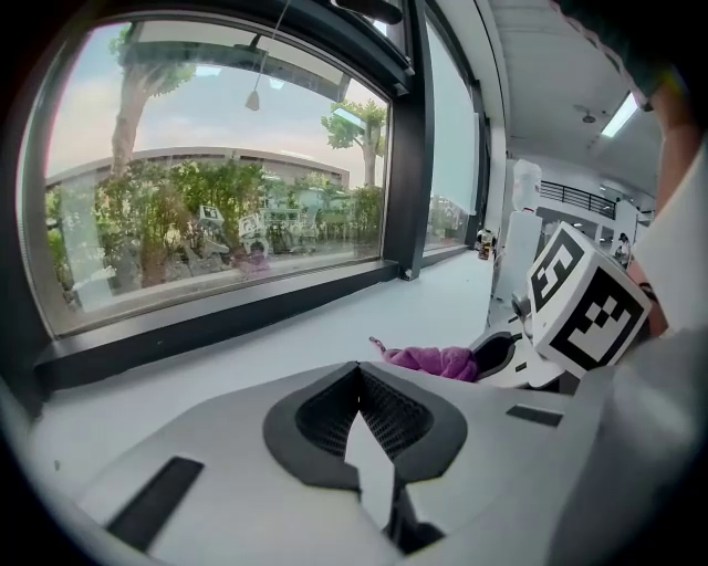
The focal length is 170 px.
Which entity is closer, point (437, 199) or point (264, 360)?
point (264, 360)

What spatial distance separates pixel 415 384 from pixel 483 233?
1491mm

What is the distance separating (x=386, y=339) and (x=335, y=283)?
0.526 feet

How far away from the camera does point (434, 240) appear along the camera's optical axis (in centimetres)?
93.7

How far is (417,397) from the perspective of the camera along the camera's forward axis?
62 millimetres

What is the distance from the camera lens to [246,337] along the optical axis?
23.3 centimetres

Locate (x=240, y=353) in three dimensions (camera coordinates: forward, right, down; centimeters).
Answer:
(20.4, -16.5, 10.3)

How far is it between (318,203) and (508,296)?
178.8cm

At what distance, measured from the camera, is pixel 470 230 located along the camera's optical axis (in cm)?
159.9

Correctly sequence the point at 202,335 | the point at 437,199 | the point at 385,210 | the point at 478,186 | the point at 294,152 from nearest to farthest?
the point at 202,335 → the point at 294,152 → the point at 385,210 → the point at 437,199 → the point at 478,186

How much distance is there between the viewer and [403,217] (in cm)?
48.9

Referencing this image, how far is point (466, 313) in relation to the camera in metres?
0.357

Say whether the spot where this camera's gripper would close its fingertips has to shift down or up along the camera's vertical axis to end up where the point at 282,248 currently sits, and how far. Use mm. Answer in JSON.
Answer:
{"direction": "up", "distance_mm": 127}

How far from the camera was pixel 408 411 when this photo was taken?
62mm

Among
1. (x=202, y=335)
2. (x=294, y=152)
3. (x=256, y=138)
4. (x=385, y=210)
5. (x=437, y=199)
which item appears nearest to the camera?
(x=202, y=335)

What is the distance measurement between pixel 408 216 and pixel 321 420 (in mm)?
521

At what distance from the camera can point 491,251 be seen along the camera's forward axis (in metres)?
1.118

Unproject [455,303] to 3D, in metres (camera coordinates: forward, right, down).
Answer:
(0.399, 0.263, 0.056)

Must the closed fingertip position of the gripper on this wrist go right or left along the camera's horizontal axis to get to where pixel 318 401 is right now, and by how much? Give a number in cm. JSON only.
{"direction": "left", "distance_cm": 2.5}

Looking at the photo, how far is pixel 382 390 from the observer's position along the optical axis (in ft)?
0.256

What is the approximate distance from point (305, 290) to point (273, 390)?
249mm

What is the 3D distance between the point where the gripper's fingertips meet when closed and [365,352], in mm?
139

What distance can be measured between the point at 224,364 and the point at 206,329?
0.194 ft

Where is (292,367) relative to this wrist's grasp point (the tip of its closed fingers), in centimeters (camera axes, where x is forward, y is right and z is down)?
(9.0, -9.0, 6.0)

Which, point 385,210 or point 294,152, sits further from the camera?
point 385,210

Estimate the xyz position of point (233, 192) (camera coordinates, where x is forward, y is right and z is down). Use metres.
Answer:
(0.243, -0.219, -0.162)

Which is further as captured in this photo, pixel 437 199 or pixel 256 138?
pixel 437 199
